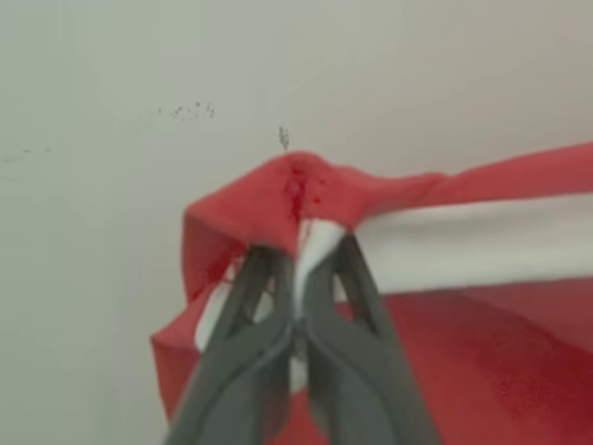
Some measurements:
The spot at pixel [190, 13] appears at a camera distance of 329 mm.
From where the picture was taken, the spot at pixel [162, 89] is about 338 mm away.
Relative to the camera, the spot at pixel [208, 126] sits at a depth of 351 mm.
Seen from the camera, the spot at pixel [374, 70] lies at a depth of 373 mm.
